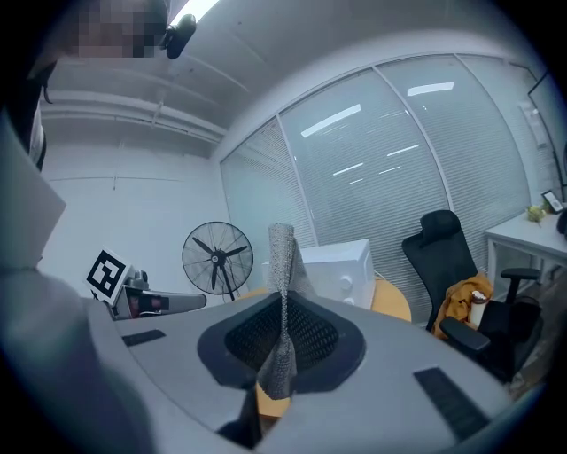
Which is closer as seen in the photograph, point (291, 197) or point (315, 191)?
point (315, 191)

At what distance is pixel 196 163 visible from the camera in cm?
173.2

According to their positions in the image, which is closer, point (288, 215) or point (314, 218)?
point (314, 218)

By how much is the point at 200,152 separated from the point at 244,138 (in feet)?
3.105

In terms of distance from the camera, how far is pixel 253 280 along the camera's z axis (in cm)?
165.4

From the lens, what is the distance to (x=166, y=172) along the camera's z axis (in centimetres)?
136.1

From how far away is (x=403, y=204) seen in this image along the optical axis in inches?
29.69

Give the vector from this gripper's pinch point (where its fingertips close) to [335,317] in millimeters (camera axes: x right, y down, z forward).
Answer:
(35, -3, -44)

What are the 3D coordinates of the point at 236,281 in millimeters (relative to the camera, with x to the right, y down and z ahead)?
(-522, 608, 1369)

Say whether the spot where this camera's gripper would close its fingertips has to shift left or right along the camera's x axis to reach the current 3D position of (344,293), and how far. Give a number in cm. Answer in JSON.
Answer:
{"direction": "right", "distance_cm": 20.4}

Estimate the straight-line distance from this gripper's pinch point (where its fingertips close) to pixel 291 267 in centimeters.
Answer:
2.3

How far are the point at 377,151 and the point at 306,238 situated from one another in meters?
0.922

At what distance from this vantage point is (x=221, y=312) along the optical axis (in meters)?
0.068

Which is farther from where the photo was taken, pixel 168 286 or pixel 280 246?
pixel 168 286

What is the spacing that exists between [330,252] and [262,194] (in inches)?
43.06

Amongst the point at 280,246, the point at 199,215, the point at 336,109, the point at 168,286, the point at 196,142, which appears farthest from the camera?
the point at 196,142

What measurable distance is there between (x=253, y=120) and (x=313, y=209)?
1.365 metres

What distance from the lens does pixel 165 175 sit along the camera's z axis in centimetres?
134.7

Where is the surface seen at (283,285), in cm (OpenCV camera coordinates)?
(0.0, 4.8, 10.4)

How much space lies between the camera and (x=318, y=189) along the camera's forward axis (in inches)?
43.10

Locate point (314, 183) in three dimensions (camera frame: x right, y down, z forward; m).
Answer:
(0.269, -0.363, 1.106)

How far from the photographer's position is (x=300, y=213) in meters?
1.203

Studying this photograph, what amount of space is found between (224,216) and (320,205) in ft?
4.450

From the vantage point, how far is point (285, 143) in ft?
3.979

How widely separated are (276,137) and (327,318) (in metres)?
1.561

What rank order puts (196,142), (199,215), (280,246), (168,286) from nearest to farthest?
(280,246) < (168,286) < (199,215) < (196,142)

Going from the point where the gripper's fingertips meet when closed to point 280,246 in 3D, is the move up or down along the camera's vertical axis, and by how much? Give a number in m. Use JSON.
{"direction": "up", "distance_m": 0.035}
